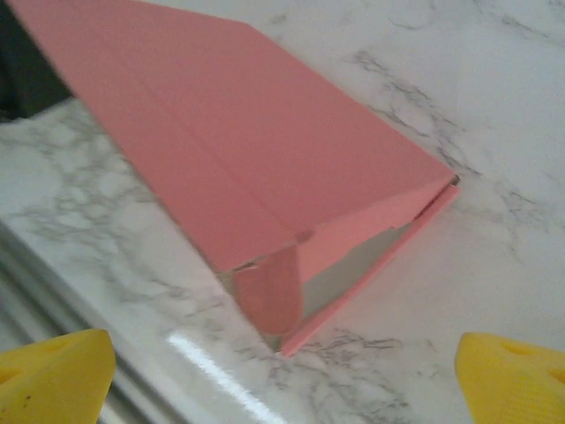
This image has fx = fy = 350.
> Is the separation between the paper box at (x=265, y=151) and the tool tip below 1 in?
No
